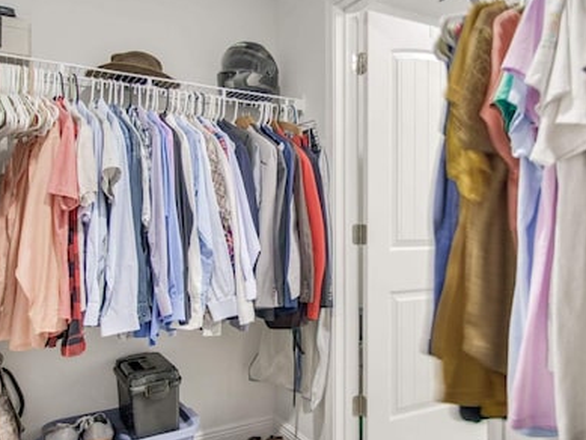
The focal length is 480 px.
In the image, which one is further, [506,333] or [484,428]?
[484,428]

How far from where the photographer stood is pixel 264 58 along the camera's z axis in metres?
2.45

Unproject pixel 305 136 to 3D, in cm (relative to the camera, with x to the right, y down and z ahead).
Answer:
(7, -40, 233)

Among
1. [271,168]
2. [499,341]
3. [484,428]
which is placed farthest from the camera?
[484,428]

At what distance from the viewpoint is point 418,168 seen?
7.76 feet

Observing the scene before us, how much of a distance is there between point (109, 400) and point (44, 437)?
344mm

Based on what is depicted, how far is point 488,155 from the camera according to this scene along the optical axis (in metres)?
0.81

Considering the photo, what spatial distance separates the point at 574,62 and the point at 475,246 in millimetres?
319

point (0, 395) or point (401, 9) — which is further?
point (401, 9)

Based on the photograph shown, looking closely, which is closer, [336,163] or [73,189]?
[73,189]

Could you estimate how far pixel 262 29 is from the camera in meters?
2.78

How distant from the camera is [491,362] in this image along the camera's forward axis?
0.78m

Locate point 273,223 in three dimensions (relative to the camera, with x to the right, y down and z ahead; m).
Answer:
(-0.08, 0.02, 2.09)

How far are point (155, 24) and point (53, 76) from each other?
28.2 inches

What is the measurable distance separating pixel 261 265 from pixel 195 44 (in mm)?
1300

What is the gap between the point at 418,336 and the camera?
2361mm

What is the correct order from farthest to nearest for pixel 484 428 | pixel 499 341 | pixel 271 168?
1. pixel 484 428
2. pixel 271 168
3. pixel 499 341

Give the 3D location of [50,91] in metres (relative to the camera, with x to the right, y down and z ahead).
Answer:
(-0.93, -0.50, 2.01)

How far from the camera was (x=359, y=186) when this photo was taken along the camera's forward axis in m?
2.26

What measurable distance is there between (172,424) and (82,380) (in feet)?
1.71

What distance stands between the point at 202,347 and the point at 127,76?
1379mm

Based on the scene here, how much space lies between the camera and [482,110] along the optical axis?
79 centimetres

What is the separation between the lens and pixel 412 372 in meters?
2.33
